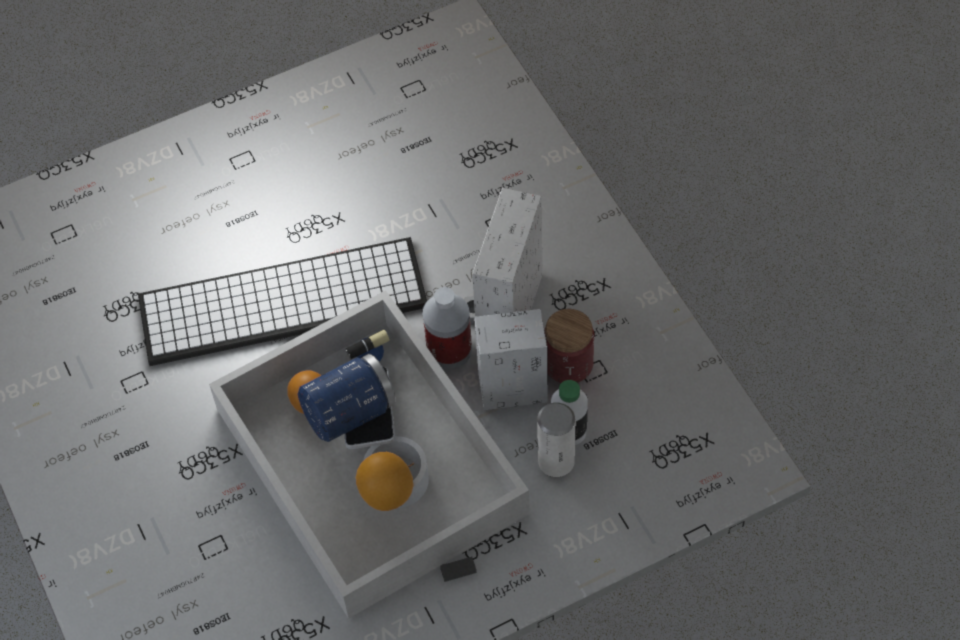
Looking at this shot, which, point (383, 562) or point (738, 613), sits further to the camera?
point (738, 613)

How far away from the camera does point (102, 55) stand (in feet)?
13.231

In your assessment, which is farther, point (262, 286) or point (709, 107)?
point (709, 107)

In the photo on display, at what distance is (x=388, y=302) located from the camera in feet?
9.138

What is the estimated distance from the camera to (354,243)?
2936 mm

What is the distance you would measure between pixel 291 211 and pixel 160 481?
0.509 m

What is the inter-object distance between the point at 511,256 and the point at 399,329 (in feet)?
0.763

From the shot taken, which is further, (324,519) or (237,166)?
(237,166)

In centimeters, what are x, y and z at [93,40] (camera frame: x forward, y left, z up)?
(405.7, 84.3, 61.0)

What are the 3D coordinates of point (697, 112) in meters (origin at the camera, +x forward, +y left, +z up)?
(3.892, -0.455, 0.434)

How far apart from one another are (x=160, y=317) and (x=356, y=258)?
315mm

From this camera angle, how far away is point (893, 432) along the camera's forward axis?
347.1cm

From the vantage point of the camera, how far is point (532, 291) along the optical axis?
9.291ft

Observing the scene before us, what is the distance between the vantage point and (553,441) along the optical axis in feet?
8.553

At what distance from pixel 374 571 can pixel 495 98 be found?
90.5 centimetres

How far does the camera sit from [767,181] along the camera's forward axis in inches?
149.22

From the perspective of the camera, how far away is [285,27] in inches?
159.73
